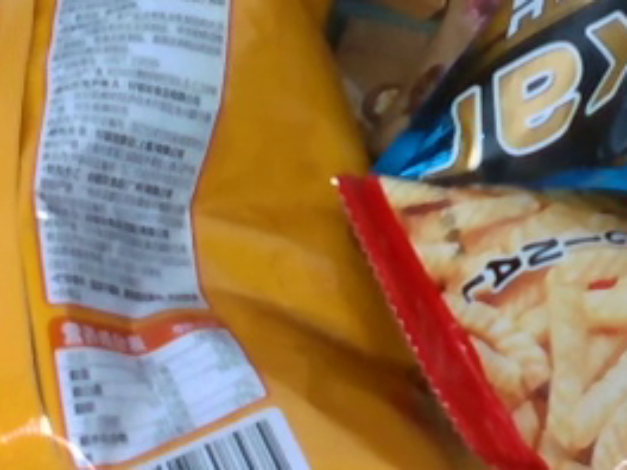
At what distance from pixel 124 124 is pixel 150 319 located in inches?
1.97

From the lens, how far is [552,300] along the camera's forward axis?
12.36 inches

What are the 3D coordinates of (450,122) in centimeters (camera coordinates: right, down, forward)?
(3.7, -3.1, 38.6)

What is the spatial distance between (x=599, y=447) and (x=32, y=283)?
0.431ft

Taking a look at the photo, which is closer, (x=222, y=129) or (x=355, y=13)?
(x=222, y=129)

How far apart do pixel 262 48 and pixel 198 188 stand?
0.042m

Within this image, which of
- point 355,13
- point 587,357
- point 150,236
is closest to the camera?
point 587,357

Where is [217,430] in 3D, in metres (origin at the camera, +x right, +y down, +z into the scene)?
(-0.021, 0.043, 0.321)

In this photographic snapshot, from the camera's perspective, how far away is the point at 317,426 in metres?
0.319

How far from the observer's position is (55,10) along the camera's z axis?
0.381m

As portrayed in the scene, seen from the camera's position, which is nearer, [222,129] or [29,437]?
[29,437]

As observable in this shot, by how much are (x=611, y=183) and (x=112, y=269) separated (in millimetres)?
121

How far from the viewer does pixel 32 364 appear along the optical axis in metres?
0.325

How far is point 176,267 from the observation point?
36.0 cm

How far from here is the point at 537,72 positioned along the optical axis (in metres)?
0.367

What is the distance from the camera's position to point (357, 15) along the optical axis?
47.2 cm

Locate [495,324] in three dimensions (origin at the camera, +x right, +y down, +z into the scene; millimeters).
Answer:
(41, 20, 324)

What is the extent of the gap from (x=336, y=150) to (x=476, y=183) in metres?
0.042

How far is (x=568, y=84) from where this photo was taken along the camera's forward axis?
0.360 meters

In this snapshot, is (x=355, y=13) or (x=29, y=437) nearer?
(x=29, y=437)

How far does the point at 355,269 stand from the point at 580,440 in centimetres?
9.1

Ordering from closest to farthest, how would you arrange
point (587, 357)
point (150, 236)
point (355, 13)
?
1. point (587, 357)
2. point (150, 236)
3. point (355, 13)

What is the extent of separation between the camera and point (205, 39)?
0.373 metres
